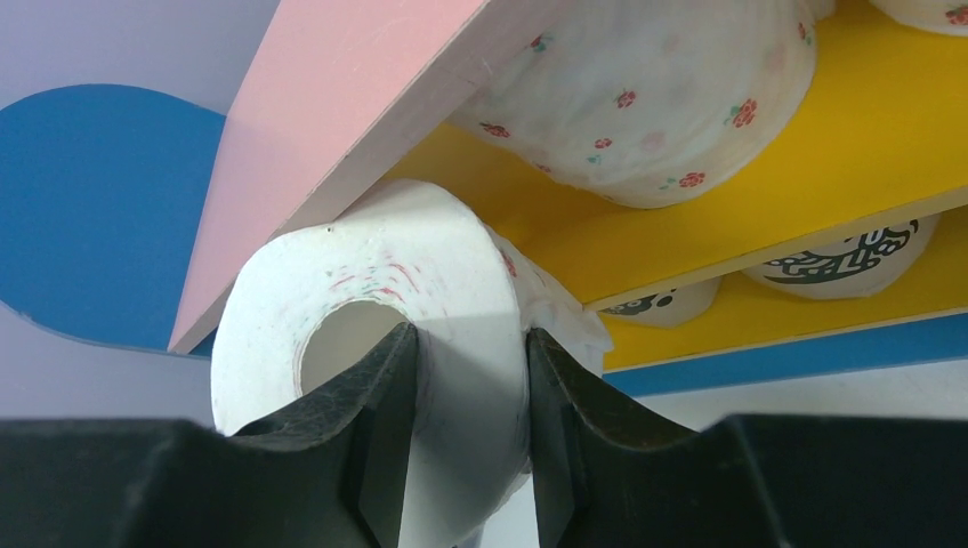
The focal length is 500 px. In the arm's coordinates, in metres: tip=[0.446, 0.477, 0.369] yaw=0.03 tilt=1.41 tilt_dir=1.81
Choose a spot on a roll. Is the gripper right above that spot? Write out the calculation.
Roll: at (404, 263)
Spot straight below the gripper: (470, 334)
Error right in the image ~ 0.005 m (measured in the arm's xy plane; from this camera angle, the point appears left of the landing spot)
Error up in the image ~ 0.014 m
Image right, in the arm's axes = (cos(yaw), sin(yaw)) = (cos(0.03), sin(0.03)) = (1.000, 0.030)
Image up, in the arm's axes = (-sin(yaw), cos(yaw)) = (-0.030, 1.000)
Move = error right * image right + error up * image up = 0.005 * (1.000, 0.030) + 0.014 * (-0.030, 1.000) = (0.005, 0.014) m
Goal = tip + move = (0.446, 0.477) + (0.005, 0.014) = (0.451, 0.491) m
Distance to move = sqrt(0.005**2 + 0.014**2) = 0.015 m
Lined up (within 0.02 m)? 0.015 < 0.02, so yes
